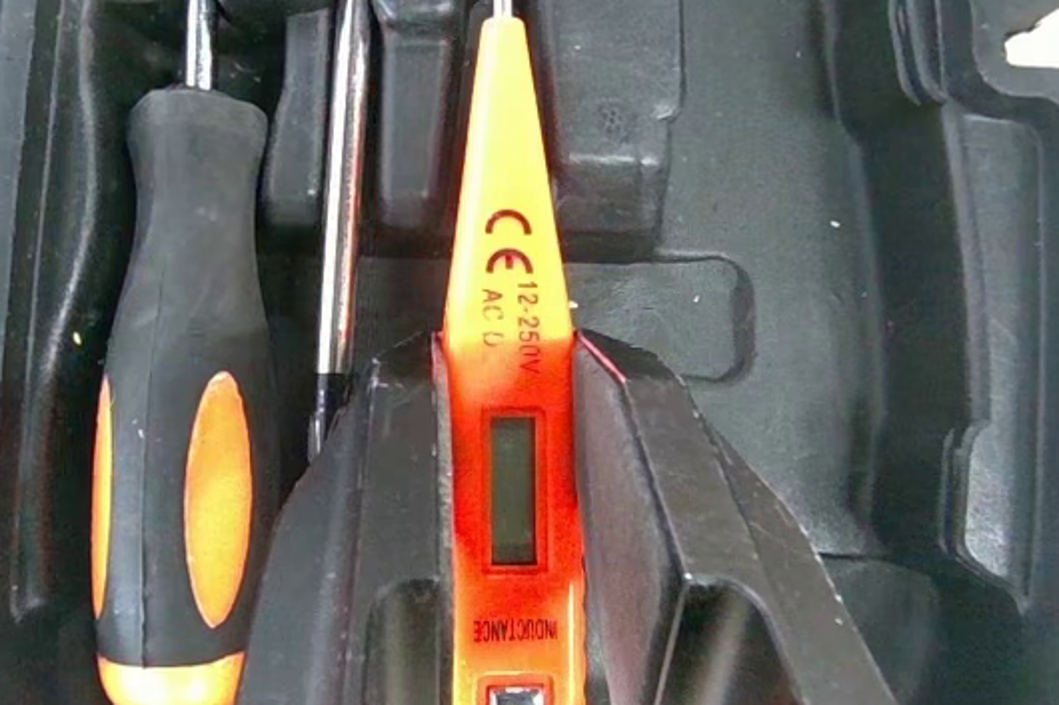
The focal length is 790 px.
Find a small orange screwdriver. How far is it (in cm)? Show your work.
Location: (496, 438)
Opposite edges: (442, 335), (572, 333)
Apparent size = √((572 - 442)² + (335 - 333)²) = 130 px
Real size ≈ 1.5 cm
Distance = focal length · real size / apparent size = 790 · 1.5 / 130 = 9.1 cm
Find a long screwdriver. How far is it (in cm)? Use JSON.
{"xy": [176, 438], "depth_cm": 9.4}
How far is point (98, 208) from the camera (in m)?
0.102
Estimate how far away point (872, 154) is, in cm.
11.7
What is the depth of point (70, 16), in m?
0.103
